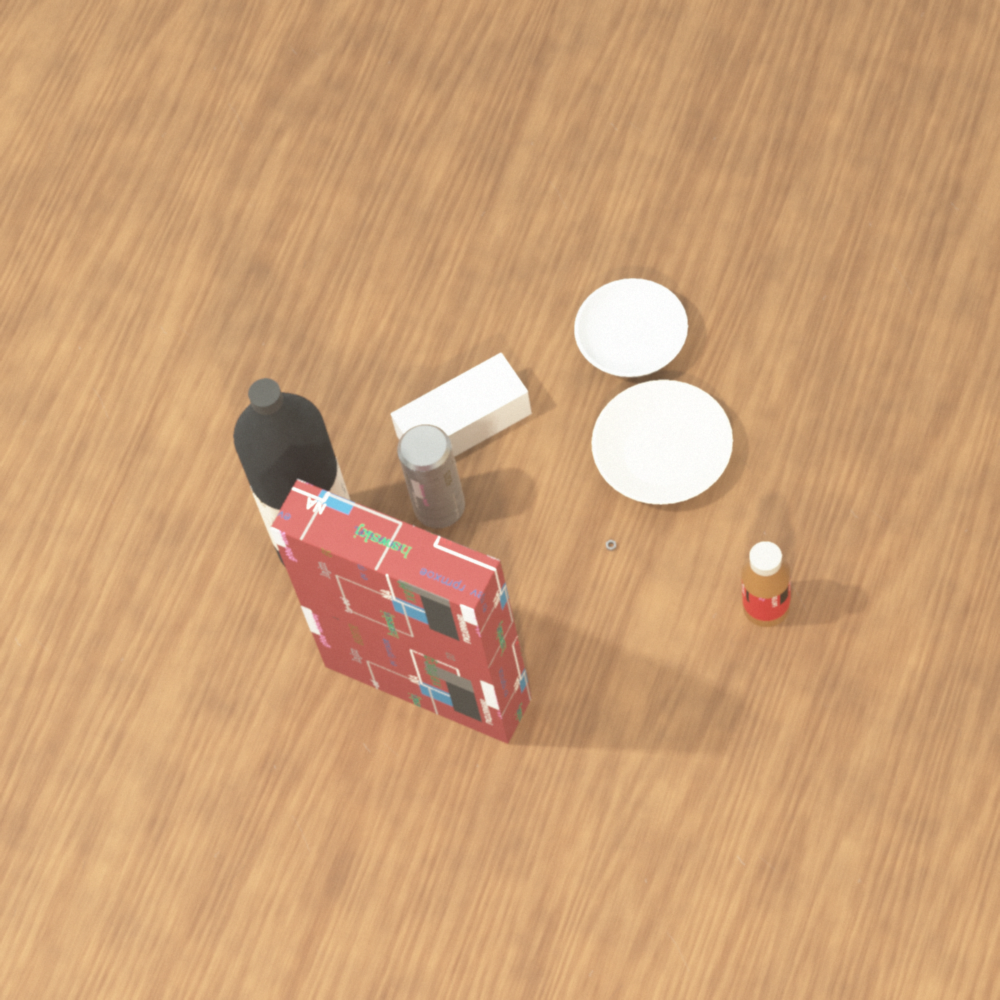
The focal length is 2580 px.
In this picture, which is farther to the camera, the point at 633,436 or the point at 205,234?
the point at 205,234

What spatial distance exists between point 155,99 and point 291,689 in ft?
2.474

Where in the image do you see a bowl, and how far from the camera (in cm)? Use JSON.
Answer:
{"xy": [631, 327], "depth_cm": 272.4}

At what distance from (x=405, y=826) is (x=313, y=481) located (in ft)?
1.138

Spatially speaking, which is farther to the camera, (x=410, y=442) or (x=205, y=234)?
(x=205, y=234)

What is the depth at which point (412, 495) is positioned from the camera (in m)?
2.592

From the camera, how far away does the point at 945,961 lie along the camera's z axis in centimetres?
238.7

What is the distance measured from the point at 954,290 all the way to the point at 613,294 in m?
0.357

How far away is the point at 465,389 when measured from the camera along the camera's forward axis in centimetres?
266.0

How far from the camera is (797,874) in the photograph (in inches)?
96.01

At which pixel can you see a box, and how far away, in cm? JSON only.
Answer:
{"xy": [405, 610], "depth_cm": 232.9}

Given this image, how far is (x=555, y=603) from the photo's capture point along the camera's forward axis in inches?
102.02

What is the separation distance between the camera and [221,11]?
2974 mm

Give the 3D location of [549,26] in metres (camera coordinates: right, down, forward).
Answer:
(0.056, -0.535, 2.918)

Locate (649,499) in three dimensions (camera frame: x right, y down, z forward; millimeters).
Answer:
(151, -1, 2609)

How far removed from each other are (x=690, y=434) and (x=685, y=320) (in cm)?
12.4

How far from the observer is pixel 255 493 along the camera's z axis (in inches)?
98.17

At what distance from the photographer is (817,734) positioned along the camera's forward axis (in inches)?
98.44

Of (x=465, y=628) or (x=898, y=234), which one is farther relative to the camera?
(x=898, y=234)
